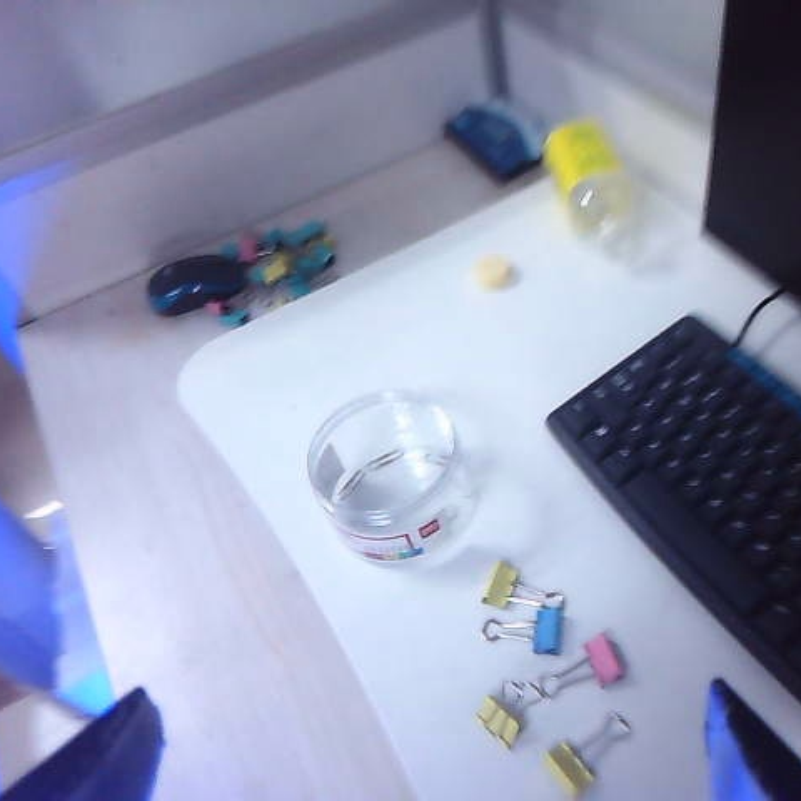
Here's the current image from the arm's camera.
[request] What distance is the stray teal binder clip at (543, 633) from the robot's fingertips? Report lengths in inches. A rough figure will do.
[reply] Approx. 15 inches
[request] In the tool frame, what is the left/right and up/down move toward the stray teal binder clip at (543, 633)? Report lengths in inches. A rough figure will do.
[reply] Right by 1 inch and down by 11 inches
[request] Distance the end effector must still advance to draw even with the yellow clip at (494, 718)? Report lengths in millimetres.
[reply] Approx. 211 millimetres
